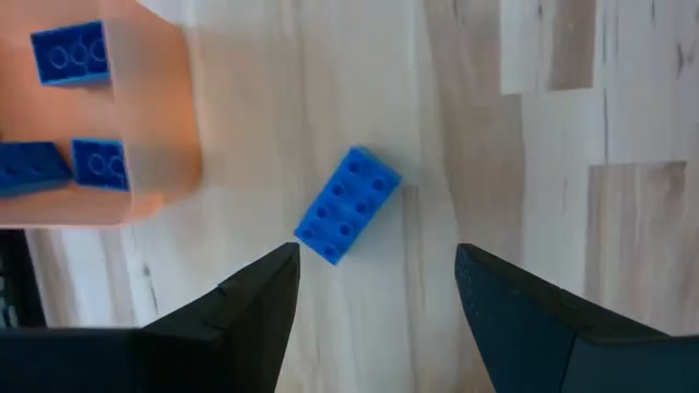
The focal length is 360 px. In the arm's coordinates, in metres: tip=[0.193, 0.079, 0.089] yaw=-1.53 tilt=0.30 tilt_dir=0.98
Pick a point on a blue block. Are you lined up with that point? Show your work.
Blue block: pixel (363, 183)
Spot straight below the gripper: (414, 199)
Gap right in the image ≈ -0.028 m
Gap up in the image ≈ 0.012 m
Image right, in the arm's axes = (cos(yaw), sin(yaw)) = (cos(-1.53), sin(-1.53)) = (0.041, -0.999)
Image up, in the arm's axes = (-sin(yaw), cos(yaw)) = (0.999, 0.041)
Move = gap right × image right + gap up × image up = -0.028 × (0.041, -0.999) + 0.012 × (0.999, 0.041) = (0.011, 0.028) m
New position = tip + move = (0.193, 0.079) + (0.011, 0.028) = (0.204, 0.107) m
Distance to move = √(0.011² + 0.028²) = 0.030 m
Lined up (within 0.02 m)? 0.030 ≥ 0.02, so no
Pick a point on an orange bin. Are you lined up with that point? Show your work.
Orange bin: pixel (137, 110)
Spot straight below the gripper: (414, 199)
Gap right in the image ≈ -0.136 m
Gap up in the image ≈ 0.052 m
Image right, in the arm's axes = (cos(yaw), sin(yaw)) = (cos(-1.53), sin(-1.53)) = (0.041, -0.999)
Image up, in the arm's axes = (-sin(yaw), cos(yaw)) = (0.999, 0.041)
Move = gap right × image right + gap up × image up = -0.136 × (0.041, -0.999) + 0.052 × (0.999, 0.041) = (0.046, 0.138) m
New position = tip + move = (0.193, 0.079) + (0.046, 0.138) = (0.239, 0.217) m
Distance to move = √(0.046² + 0.138²) = 0.145 m
Lined up (within 0.02 m)? 0.145 ≥ 0.02, so no
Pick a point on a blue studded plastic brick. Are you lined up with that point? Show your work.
Blue studded plastic brick: pixel (98, 153)
Spot straight below the gripper: (414, 199)
Gap right in the image ≈ -0.199 m
Gap up in the image ≈ 0.028 m
Image right, in the arm's axes = (cos(yaw), sin(yaw)) = (cos(-1.53), sin(-1.53)) = (0.041, -0.999)
Image up, in the arm's axes = (-sin(yaw), cos(yaw)) = (0.999, 0.041)
Move = gap right × image right + gap up × image up = -0.199 × (0.041, -0.999) + 0.028 × (0.999, 0.041) = (0.020, 0.200) m
New position = tip + move = (0.193, 0.079) + (0.020, 0.200) = (0.213, 0.279) m
Distance to move = √(0.020² + 0.200²) = 0.201 m
Lined up (within 0.02 m)? 0.201 ≥ 0.02, so no
